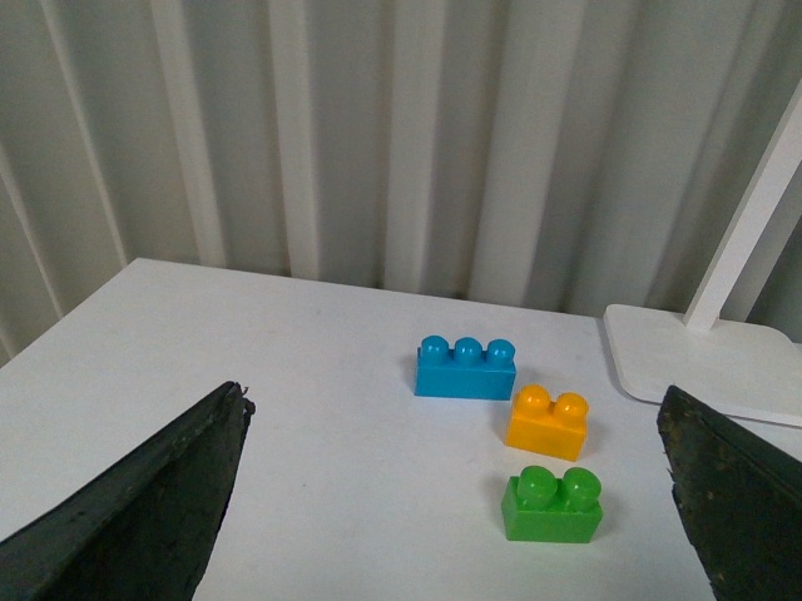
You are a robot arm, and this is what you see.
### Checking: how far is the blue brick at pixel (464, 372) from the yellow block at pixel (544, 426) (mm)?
around 93 mm

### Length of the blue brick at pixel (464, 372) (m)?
around 0.095 m

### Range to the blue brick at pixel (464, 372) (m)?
around 0.489 m

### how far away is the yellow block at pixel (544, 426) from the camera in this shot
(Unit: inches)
around 17.1 in

